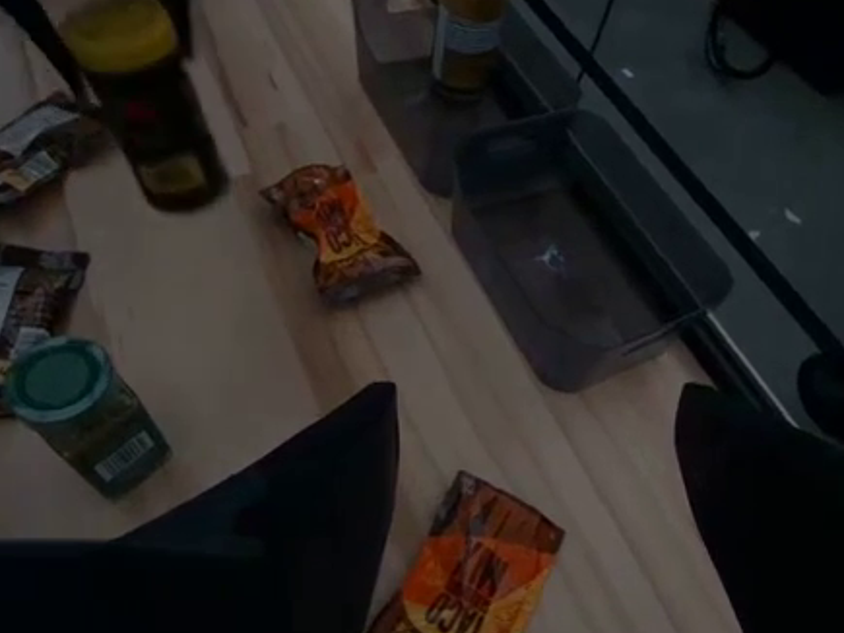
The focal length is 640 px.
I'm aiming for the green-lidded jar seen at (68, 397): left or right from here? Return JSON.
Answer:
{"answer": "left"}
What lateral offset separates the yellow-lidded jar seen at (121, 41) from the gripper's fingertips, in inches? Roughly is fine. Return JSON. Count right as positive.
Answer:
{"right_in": -7}
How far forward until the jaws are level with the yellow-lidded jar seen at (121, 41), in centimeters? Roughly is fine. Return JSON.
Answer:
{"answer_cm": 21}
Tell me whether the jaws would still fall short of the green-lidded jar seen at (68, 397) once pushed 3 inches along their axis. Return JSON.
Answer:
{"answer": true}
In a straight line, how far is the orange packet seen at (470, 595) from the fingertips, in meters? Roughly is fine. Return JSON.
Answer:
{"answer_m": 0.29}
